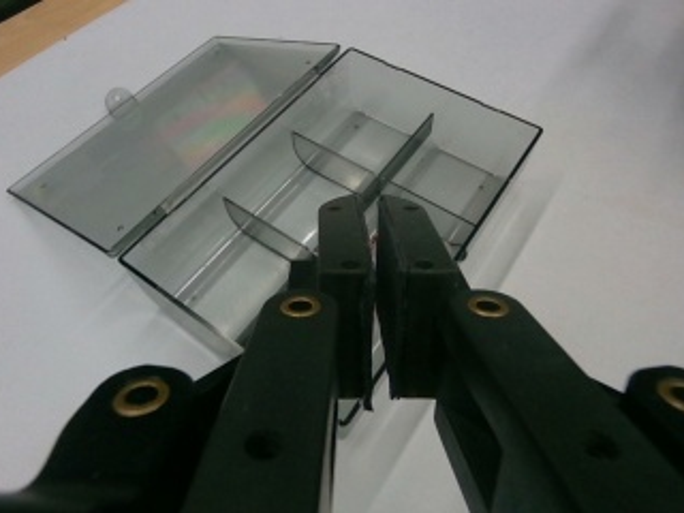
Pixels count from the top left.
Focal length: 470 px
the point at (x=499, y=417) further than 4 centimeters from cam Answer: yes
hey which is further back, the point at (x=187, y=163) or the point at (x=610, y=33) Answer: point at (x=610, y=33)
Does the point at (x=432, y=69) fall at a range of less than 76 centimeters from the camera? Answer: yes
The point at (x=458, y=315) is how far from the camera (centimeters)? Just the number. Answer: 7.5
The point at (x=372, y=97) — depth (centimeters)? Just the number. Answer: 29.5
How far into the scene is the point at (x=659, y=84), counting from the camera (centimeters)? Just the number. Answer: 32.9
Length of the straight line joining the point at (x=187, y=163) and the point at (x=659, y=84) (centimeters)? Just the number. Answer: 33.0
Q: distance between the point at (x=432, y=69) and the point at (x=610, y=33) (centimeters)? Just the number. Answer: 14.8
